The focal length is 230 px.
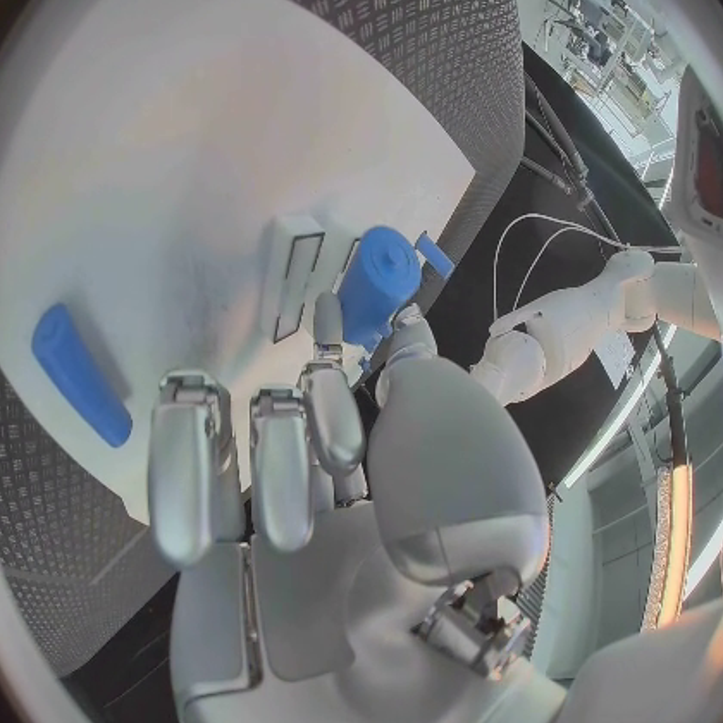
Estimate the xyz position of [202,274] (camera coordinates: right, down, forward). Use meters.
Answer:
(-0.061, -0.027, 0.075)

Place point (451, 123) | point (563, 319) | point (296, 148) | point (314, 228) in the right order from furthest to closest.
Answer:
1. point (563, 319)
2. point (451, 123)
3. point (314, 228)
4. point (296, 148)

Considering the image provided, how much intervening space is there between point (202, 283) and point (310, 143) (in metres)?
0.061

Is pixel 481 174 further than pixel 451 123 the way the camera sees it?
Yes

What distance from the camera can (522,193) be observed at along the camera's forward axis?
1.696ft

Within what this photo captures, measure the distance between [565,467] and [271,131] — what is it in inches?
52.94

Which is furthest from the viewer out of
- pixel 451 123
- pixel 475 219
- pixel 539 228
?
pixel 539 228

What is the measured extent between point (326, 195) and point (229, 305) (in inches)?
2.42

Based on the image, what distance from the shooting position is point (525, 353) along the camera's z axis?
26.2cm

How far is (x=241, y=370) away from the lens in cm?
13.6

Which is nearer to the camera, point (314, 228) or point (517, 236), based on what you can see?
point (314, 228)

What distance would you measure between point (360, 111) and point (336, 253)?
0.059 metres

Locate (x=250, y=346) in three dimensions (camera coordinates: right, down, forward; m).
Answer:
(-0.065, -0.007, 0.129)

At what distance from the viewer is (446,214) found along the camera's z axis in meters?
0.255

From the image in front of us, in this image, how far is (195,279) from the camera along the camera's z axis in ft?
0.243

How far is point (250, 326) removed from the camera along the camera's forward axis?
11.9cm

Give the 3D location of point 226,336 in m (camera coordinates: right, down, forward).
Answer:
(-0.069, -0.010, 0.107)

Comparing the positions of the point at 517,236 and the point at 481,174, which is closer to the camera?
the point at 481,174

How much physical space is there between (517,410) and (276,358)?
3.557 ft

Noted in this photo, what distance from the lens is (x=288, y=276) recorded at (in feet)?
0.335

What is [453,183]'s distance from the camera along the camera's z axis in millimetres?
213

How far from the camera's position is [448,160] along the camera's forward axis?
0.562 feet

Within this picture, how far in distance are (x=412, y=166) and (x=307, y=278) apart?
3.89 inches
